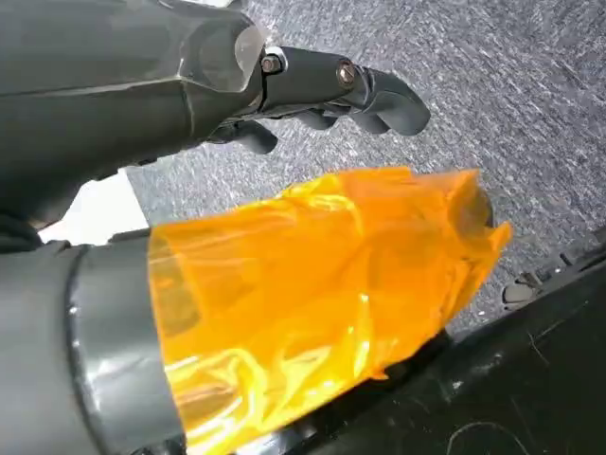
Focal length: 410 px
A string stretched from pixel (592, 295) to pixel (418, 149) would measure 48.8 cm.
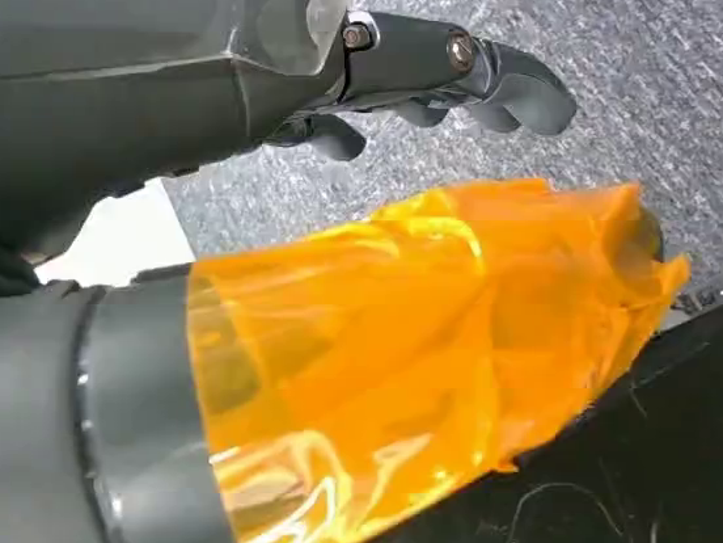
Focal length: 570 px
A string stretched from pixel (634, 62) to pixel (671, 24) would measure 4.1 cm.
